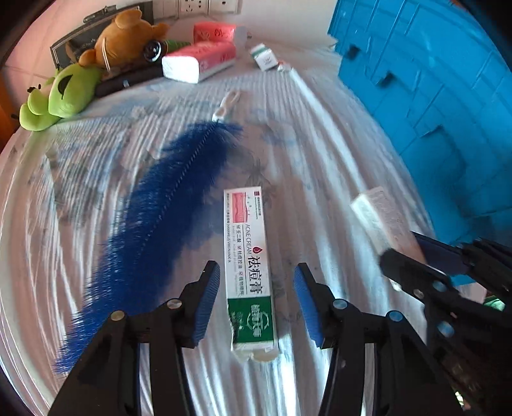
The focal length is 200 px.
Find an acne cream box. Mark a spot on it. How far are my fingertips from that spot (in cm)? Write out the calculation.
Where the fingertips would meet: at (254, 267), depth ≈ 13.1 cm
Acne cream box: at (248, 266), depth ≈ 13.7 cm
Forward = object depth - fingertip depth = 13.7 - 13.1 = 0.6 cm
Right of the fingertips ≈ -0.4 cm
Down from the fingertips ≈ 0.0 cm
Distance = √(forward² + right² + down²) = √(0.6² + (-0.4)² + 0.0²) = 0.7 cm
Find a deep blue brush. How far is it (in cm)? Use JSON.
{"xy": [166, 205], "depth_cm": 16.6}
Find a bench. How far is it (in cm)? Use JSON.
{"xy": [320, 160], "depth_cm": 21.5}
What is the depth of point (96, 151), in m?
0.184
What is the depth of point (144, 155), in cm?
18.9
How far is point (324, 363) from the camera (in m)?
0.125
